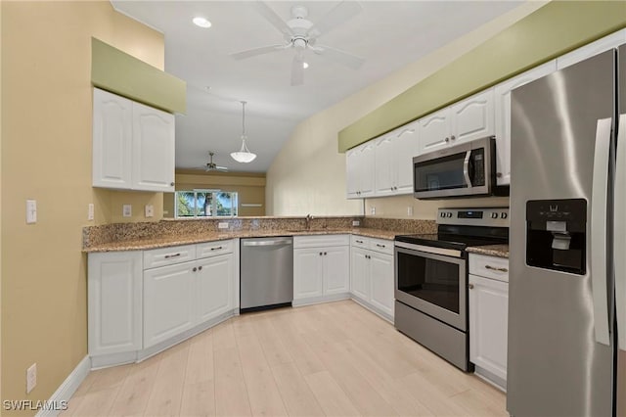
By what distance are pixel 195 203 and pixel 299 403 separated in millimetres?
9219

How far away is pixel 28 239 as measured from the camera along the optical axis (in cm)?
149

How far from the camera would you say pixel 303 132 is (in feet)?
21.4

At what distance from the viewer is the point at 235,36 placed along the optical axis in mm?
2973

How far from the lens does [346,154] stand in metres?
4.32

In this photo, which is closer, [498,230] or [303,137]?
[498,230]

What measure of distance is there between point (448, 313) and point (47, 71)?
10.2ft

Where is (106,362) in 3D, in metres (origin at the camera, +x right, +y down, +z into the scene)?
(-1.58, 1.18, 2.18)

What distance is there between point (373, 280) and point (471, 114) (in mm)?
1944

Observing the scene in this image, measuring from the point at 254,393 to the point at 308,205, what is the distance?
15.3 feet

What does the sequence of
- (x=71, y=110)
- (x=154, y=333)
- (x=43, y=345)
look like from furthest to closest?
(x=154, y=333) > (x=71, y=110) > (x=43, y=345)

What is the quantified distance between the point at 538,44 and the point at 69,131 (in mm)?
3167

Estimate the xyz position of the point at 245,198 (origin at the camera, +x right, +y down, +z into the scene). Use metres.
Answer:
(-2.47, -0.38, 10.48)

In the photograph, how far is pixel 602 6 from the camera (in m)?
1.54

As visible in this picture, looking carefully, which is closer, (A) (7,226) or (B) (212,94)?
(A) (7,226)

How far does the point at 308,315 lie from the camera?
10.6 ft

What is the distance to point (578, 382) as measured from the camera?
125 cm

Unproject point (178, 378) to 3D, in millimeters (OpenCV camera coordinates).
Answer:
(-963, 1215, 2037)

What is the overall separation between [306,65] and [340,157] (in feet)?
5.64

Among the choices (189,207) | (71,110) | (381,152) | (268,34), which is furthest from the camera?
(189,207)

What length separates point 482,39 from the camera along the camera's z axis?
272cm

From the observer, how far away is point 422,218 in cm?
330
